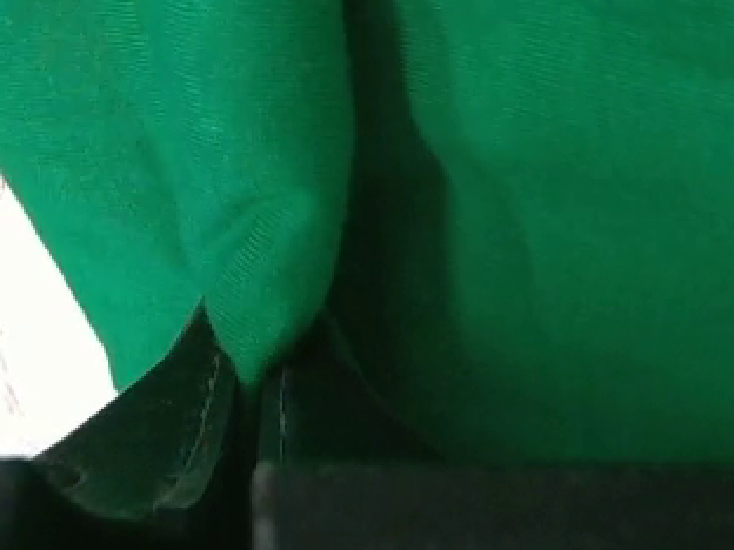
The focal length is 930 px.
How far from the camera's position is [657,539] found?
0.111ft

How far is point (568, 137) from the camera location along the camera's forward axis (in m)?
0.098

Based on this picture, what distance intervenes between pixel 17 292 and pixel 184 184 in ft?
0.467

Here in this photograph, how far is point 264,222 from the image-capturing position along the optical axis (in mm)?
107

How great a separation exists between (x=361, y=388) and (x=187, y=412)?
1.9 centimetres

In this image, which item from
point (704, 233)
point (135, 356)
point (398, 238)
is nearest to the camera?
point (704, 233)

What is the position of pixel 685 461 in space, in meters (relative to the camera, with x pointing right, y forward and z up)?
(0.036, 0.109, -0.021)

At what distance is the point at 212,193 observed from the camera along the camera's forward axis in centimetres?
11.0

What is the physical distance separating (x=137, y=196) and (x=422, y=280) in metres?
0.049

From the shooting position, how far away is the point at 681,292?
0.099m

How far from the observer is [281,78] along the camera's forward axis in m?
0.100

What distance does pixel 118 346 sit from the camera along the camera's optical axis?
6.76 inches

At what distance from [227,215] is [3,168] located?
0.213 ft

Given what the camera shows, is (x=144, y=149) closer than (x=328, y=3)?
No

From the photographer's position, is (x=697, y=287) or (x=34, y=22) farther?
(x=34, y=22)

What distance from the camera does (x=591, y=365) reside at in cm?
11.1

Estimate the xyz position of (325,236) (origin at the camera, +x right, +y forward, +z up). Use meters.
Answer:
(-0.005, 0.109, 0.005)

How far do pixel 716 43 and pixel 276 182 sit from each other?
48mm

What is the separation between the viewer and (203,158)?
4.27 inches

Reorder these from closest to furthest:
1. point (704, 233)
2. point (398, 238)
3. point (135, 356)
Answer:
point (704, 233) → point (398, 238) → point (135, 356)

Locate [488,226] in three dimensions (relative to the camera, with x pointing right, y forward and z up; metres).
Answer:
(0.014, 0.112, 0.006)
